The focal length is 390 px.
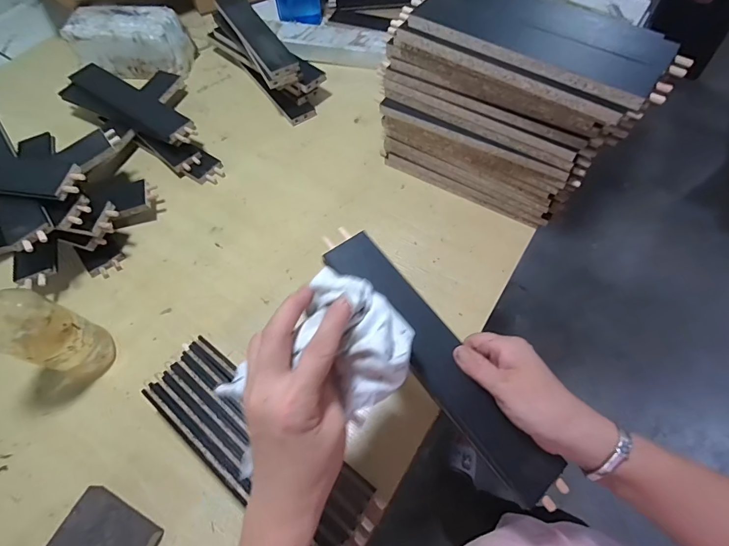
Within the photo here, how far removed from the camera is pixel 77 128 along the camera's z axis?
31.42 inches

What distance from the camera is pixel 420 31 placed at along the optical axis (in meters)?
0.492

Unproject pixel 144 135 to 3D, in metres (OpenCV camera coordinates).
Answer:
(-0.404, -0.252, 0.720)

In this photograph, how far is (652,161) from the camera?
64.93 inches

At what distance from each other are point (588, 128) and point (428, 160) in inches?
9.77

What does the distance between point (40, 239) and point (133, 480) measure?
0.333 m

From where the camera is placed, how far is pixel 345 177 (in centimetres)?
70.2

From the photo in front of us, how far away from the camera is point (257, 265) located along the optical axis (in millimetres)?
621

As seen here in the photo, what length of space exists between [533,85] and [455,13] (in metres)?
0.162

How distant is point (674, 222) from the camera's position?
5.063 feet

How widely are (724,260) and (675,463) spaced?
162.9cm

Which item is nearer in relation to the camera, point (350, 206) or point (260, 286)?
point (260, 286)

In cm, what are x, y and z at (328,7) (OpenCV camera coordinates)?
(-8.8, -65.8, 97.3)

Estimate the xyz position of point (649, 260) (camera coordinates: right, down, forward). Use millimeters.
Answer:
(1118, -49, 1544)

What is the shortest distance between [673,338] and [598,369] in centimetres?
28.9

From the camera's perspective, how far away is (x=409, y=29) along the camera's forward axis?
50.3 centimetres

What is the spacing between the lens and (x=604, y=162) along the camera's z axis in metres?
1.612

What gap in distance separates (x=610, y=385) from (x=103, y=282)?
1.624 m

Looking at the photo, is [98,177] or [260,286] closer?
[260,286]

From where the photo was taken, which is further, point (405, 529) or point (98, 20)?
point (405, 529)

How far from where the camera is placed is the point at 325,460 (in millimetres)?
260

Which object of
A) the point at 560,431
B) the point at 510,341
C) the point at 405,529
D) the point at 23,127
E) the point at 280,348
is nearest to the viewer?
the point at 280,348

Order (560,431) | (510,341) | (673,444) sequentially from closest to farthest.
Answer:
(560,431) → (510,341) → (673,444)
